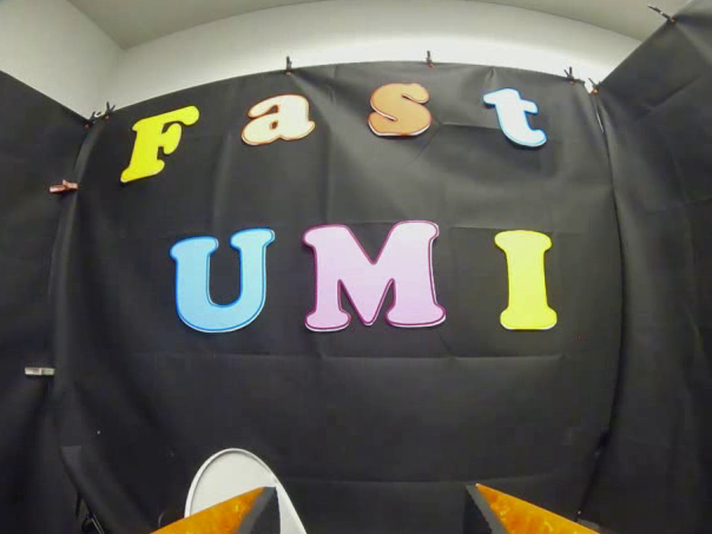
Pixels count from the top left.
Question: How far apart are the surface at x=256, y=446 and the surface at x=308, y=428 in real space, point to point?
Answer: Approximately 6.1 inches.

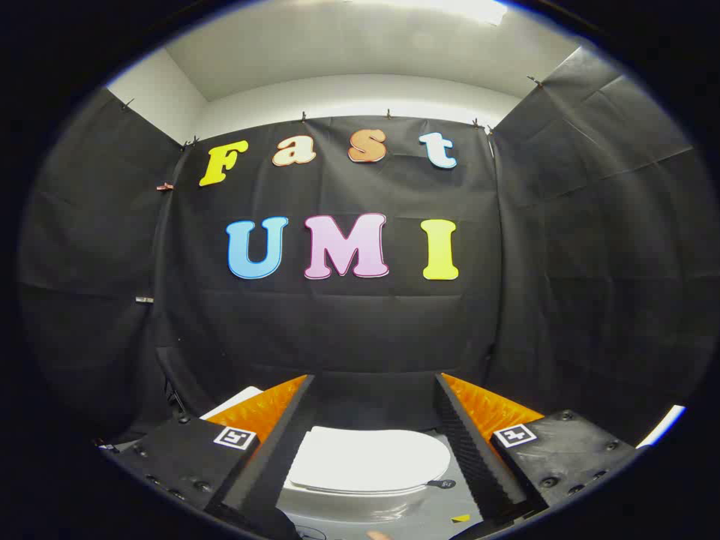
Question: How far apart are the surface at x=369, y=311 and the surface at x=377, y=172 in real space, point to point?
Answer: Approximately 30.4 inches.

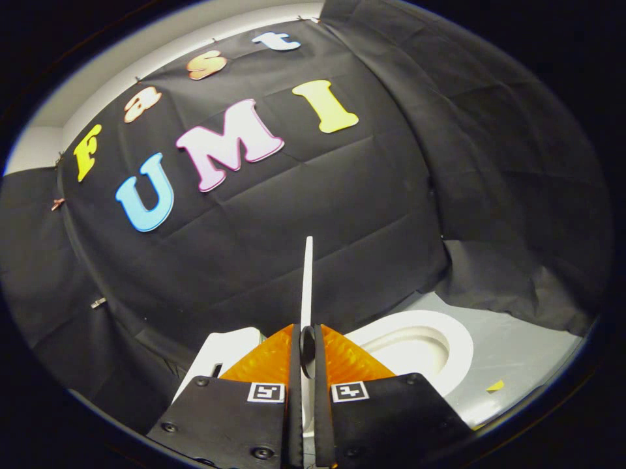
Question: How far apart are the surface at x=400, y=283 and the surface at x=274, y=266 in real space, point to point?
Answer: Approximately 21.7 inches.

